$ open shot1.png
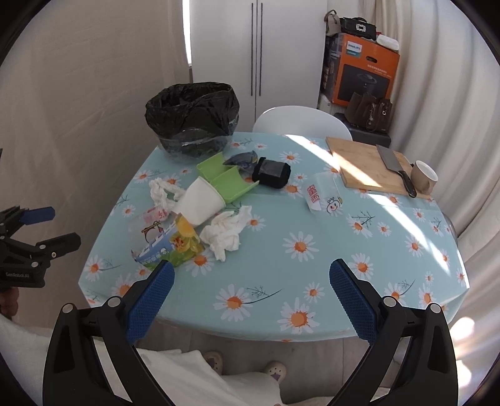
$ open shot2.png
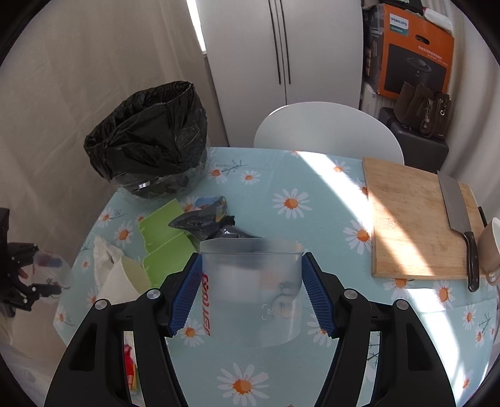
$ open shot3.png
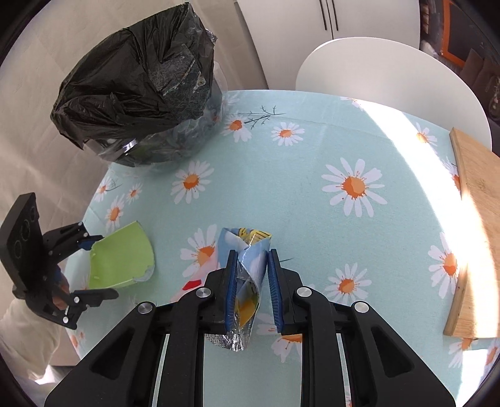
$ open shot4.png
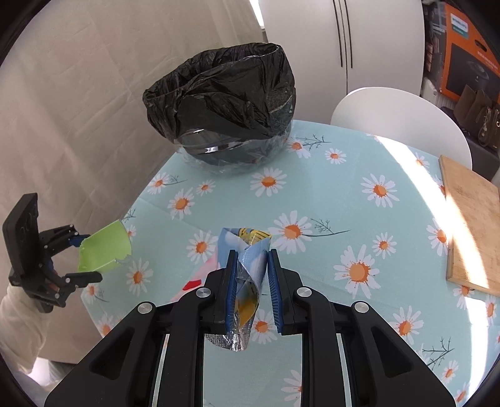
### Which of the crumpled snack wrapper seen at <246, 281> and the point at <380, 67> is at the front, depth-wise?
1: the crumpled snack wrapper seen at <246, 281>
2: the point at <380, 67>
1: the crumpled snack wrapper seen at <246, 281>

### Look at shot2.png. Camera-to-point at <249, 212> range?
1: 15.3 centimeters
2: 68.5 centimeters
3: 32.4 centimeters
3: 32.4 centimeters

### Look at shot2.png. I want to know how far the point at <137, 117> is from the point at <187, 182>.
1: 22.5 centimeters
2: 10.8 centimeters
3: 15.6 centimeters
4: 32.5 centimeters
3: 15.6 centimeters

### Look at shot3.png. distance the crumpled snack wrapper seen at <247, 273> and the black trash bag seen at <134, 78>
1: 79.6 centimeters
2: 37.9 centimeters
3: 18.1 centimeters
3: 18.1 centimeters

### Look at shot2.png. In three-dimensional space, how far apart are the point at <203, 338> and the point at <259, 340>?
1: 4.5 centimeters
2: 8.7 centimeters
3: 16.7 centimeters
3: 16.7 centimeters

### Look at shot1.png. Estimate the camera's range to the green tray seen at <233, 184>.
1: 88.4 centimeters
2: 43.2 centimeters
2: 43.2 centimeters

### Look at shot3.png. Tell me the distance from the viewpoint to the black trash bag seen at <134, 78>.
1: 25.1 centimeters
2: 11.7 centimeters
2: 11.7 centimeters

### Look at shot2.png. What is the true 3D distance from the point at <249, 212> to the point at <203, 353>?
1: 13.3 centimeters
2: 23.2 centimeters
2: 23.2 centimeters

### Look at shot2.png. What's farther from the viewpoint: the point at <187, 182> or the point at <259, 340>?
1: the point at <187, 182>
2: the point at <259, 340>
1: the point at <187, 182>

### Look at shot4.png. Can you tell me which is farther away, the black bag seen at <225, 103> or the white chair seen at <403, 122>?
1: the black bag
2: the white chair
2: the white chair

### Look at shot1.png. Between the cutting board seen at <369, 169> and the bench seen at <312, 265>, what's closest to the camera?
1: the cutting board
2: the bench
2: the bench

